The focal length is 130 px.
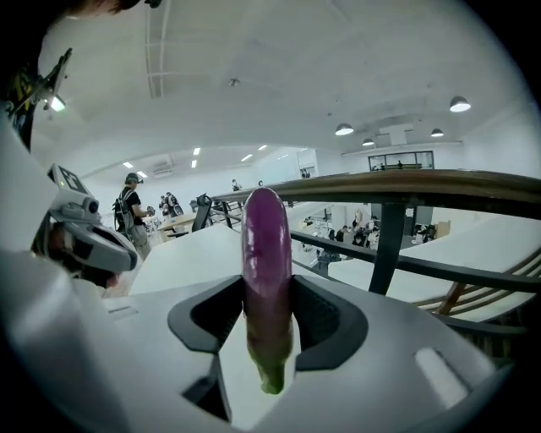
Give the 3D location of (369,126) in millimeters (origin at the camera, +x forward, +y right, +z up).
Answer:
(3975, 4228, 3756)

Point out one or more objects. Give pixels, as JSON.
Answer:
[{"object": "eggplant", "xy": [266, 262]}]

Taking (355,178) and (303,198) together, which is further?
(303,198)

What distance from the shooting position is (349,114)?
3418 millimetres

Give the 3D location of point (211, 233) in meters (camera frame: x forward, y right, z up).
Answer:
(0.883, -0.430, -0.141)

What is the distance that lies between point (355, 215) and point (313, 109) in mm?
6258

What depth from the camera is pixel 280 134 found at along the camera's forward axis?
11.487 feet

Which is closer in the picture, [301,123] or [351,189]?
[351,189]

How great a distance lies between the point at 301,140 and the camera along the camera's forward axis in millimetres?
4022

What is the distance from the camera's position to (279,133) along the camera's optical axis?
3449 millimetres

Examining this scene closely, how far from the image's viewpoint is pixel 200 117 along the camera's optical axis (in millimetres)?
2218

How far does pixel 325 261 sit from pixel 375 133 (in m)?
6.12

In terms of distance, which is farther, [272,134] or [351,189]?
[272,134]

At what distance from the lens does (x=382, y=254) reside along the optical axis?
0.27 meters

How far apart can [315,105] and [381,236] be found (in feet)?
14.99

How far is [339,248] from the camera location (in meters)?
0.38

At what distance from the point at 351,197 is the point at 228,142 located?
3373 mm

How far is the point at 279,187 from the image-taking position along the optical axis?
52.7cm
